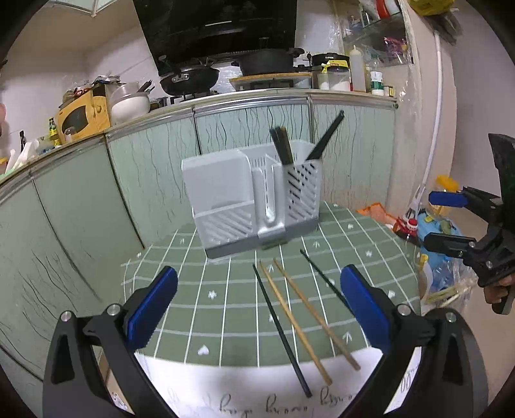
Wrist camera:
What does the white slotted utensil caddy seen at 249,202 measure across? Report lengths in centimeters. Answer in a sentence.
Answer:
From the image, the width of the white slotted utensil caddy seen at 249,202 is estimated at 24 centimeters.
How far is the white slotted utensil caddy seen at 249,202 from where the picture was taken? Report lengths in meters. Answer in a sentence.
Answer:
The depth of the white slotted utensil caddy seen at 249,202 is 0.33 meters.
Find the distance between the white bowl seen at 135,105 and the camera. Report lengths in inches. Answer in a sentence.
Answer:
The distance between the lens and the white bowl seen at 135,105 is 24 inches.
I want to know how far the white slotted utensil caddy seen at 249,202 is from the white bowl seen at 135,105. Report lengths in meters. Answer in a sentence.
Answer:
A straight line from the white slotted utensil caddy seen at 249,202 to the white bowl seen at 135,105 would be 0.73 meters long.
